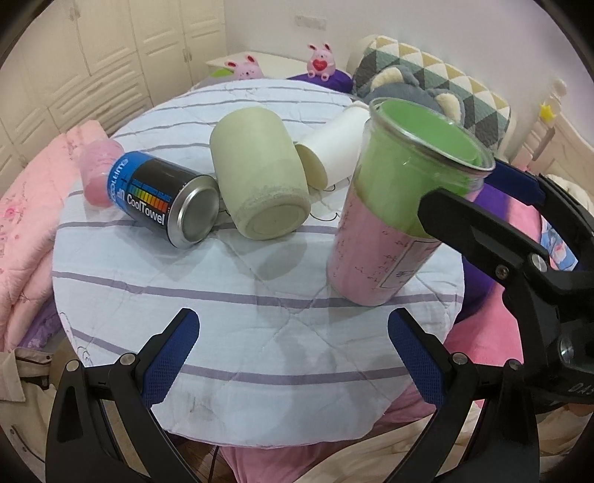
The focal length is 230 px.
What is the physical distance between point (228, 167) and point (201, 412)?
0.186 meters

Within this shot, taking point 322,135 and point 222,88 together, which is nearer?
point 322,135

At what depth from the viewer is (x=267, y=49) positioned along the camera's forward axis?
1.241 m

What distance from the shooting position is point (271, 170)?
157mm

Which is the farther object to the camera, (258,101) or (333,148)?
(258,101)

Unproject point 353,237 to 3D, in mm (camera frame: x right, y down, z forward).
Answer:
(34, -4, 126)

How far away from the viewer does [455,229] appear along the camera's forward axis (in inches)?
2.56

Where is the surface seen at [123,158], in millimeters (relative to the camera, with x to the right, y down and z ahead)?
(-167, -85, 168)

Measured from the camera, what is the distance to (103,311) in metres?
0.152

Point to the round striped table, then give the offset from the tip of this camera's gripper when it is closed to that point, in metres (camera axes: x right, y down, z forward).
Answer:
(260, 297), offset (-0.024, 0.006, 0.041)

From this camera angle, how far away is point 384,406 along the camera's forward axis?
129 mm

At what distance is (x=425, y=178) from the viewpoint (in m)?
0.075

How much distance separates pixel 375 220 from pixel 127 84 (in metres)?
2.019

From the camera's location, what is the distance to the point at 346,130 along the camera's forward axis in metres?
0.197

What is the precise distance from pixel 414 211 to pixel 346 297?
0.320 feet

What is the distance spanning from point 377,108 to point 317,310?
140 millimetres

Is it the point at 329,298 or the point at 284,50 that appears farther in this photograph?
the point at 284,50

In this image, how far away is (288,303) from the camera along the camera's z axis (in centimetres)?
17.1
